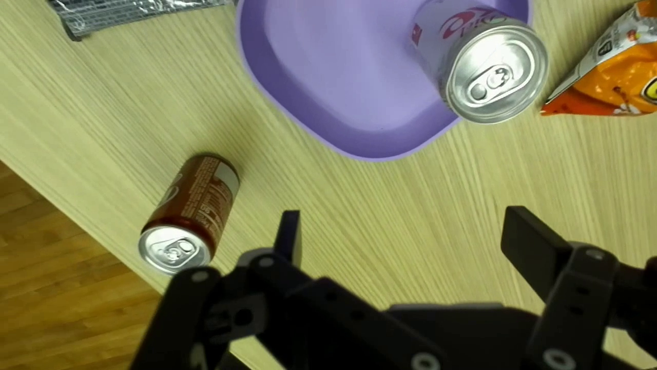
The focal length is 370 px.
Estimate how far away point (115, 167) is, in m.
0.367
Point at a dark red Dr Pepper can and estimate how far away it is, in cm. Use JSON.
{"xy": [197, 201], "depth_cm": 29.6}
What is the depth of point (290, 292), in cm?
9.5
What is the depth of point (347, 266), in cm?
44.0
